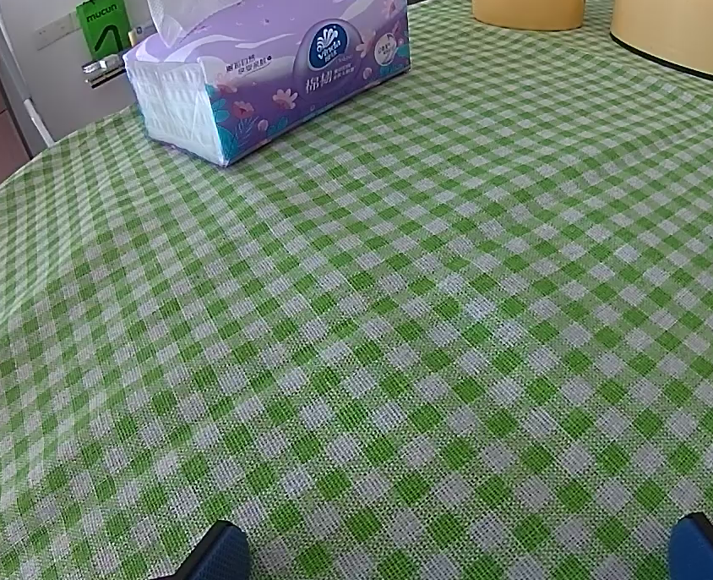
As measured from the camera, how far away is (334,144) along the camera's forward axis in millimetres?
239

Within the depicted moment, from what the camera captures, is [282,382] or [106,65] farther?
[106,65]

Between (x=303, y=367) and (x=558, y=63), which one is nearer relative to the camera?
(x=303, y=367)

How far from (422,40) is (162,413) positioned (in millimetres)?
295

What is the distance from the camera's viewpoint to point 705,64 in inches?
10.38

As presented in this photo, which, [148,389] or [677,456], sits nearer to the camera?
[677,456]

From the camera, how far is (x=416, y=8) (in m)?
0.396

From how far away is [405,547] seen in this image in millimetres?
106

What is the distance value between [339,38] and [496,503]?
209mm

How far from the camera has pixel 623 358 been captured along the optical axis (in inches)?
5.18

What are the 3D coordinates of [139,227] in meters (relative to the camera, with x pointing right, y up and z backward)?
(-0.099, 0.031, -0.222)

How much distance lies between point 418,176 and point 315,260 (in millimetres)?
60

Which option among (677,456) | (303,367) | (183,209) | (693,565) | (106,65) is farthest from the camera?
(106,65)

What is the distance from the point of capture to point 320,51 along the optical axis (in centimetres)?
22.6

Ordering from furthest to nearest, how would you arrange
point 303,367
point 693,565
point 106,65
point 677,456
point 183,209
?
point 106,65 > point 183,209 > point 303,367 > point 677,456 > point 693,565

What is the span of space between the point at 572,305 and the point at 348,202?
96mm

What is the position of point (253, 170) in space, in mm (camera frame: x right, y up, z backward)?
(-49, 56, -235)

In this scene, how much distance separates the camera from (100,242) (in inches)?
8.56

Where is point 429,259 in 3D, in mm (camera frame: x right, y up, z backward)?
(24, 10, -172)

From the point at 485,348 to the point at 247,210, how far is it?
0.119 metres

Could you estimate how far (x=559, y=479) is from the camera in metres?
0.110

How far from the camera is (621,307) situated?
14.5cm

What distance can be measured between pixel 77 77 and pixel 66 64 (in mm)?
97
